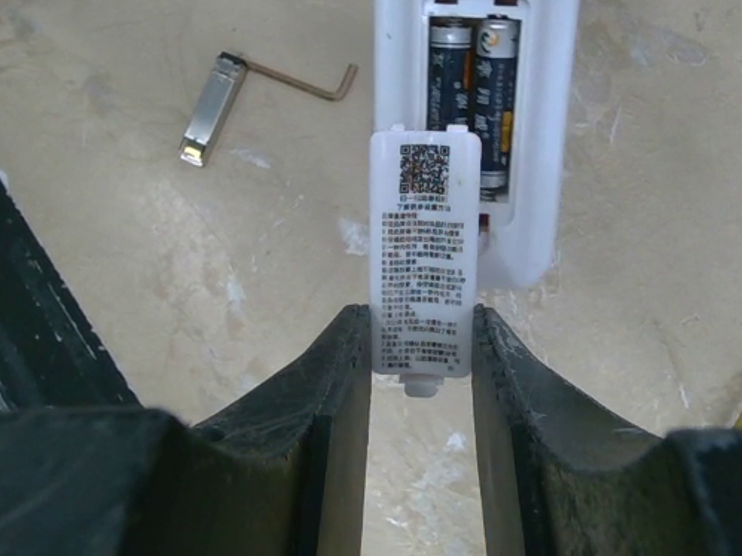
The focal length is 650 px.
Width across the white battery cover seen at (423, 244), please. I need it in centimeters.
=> The white battery cover seen at (423, 244): about 2.3 cm.
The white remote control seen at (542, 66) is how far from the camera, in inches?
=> Maybe 6.0 in.
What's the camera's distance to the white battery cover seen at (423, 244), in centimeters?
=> Roughly 14.1 cm.
